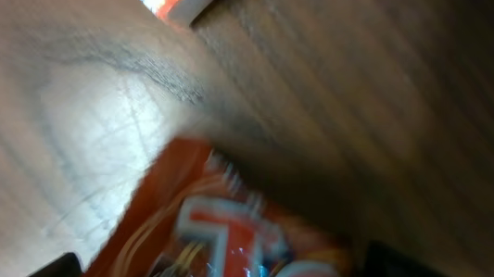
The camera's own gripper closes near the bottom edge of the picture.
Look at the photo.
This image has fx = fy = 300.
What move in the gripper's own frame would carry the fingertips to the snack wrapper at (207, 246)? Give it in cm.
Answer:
0.2 cm left; 1.7 cm up; 0.8 cm back
